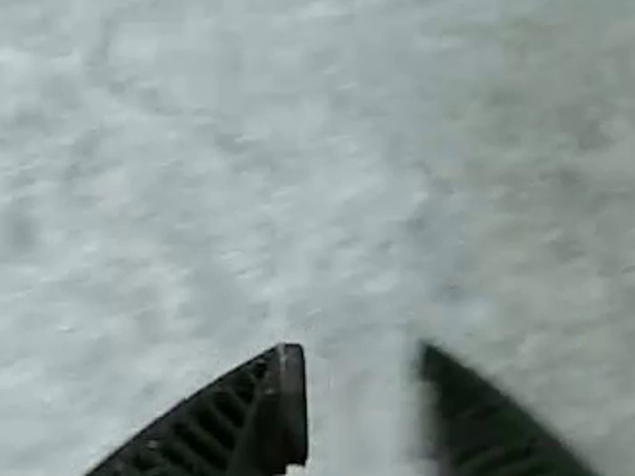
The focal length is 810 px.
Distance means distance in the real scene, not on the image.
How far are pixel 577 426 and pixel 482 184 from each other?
0.07 m

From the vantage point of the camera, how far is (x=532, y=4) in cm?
21.6

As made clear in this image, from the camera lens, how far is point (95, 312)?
0.21 m

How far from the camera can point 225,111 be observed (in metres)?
0.21

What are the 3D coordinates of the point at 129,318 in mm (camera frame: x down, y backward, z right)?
(21, -215, -49)

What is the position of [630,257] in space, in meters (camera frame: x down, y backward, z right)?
(0.005, -0.221, 0.086)

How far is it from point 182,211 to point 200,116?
25 millimetres

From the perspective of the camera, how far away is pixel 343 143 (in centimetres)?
21.5

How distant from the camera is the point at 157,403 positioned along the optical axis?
21.7cm

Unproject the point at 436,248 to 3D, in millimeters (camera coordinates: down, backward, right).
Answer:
(3, -217, 32)

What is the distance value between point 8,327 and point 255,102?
0.09m

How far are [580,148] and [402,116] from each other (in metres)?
0.05

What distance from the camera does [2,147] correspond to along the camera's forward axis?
0.21m

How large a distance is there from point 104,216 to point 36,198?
0.02m

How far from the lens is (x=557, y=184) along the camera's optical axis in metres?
0.22

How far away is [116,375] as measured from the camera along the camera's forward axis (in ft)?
0.71

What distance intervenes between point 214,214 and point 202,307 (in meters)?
0.03

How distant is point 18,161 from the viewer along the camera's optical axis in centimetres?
21.2
